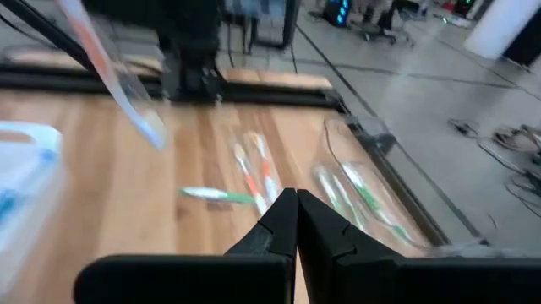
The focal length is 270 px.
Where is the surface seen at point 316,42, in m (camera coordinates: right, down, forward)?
(0.680, -1.622, 4.006)

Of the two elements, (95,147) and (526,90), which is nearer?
(95,147)

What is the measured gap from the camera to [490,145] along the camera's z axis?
285.5 cm

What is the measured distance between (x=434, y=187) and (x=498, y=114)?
232.0cm

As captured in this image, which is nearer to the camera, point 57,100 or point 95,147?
point 95,147

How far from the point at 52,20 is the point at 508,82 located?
20.059 ft

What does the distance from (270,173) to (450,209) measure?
2.014m

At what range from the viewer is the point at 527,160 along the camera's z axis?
2792 millimetres

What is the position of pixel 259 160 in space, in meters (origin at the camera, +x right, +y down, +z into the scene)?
(-0.019, 0.014, 0.507)

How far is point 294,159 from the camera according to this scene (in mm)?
532

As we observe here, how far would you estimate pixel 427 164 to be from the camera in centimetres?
232.8

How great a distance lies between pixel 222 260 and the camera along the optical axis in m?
0.035

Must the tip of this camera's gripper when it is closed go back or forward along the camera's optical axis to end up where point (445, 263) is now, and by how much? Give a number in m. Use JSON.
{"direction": "back", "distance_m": 0.074}

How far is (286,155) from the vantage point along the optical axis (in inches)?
21.07

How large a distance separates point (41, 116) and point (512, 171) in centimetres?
342.8

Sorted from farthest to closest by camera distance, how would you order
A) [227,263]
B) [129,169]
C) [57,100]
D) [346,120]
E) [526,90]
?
[526,90], [346,120], [57,100], [129,169], [227,263]

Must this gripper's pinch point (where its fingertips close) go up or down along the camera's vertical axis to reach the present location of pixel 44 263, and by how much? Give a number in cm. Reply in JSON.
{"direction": "down", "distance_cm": 10.3}

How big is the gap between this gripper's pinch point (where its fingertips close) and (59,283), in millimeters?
319

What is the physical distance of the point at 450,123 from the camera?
9.969 ft

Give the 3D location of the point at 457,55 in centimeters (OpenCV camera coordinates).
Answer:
(358.8, -187.6, 519.8)

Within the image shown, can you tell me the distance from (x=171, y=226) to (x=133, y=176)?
0.109 m

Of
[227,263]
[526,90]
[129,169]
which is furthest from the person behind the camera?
[526,90]

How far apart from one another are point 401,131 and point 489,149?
3.265 feet

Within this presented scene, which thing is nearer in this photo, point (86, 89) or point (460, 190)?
point (86, 89)

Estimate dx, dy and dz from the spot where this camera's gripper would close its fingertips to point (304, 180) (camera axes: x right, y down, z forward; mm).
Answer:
(52, 30, 388)

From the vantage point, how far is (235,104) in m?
0.628

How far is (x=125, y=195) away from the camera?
38.7 centimetres
